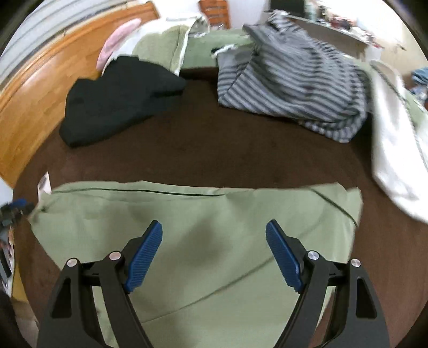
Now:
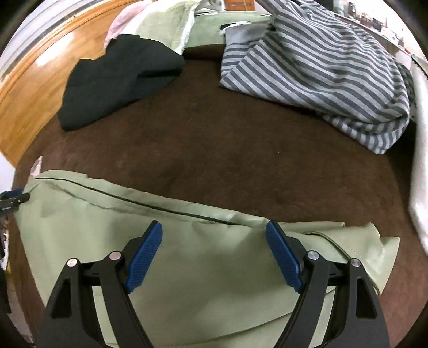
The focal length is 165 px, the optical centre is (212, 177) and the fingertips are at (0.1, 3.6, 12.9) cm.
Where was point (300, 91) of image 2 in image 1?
[280, 105]
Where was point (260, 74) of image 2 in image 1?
[249, 93]
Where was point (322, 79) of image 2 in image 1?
[296, 94]
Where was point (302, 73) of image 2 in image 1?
[281, 91]
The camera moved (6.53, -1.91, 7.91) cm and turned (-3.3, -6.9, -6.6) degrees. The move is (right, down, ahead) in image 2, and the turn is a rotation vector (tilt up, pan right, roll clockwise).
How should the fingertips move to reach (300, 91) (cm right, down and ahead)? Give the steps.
Same point in image 1: (280, 105)
Lens distortion: too large to triangulate
Depth by eye ≈ 20.7 cm
Right of the camera ≈ 14.0 cm
Down from the camera ≈ -13.7 cm
From the fingertips = (right, down, depth) − fingertips = (14.0, -13.7, 20.7) − (0.1, 3.6, 12.9) = (13.9, -17.3, 7.8) cm
Would the fingertips close on that exact spot? no
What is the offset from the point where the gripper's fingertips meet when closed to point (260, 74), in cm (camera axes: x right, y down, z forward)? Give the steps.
Same point in image 1: (249, 93)
Lens distortion: too large to triangulate
Depth by eye ≈ 24.7 cm
Right of the camera ≈ 8.7 cm
Down from the camera ≈ -18.8 cm
From the fingertips = (right, down, depth) − fingertips = (8.7, -18.8, 24.7) − (0.1, 3.6, 12.9) = (8.6, -22.4, 11.8) cm
Would the fingertips close on that exact spot? no
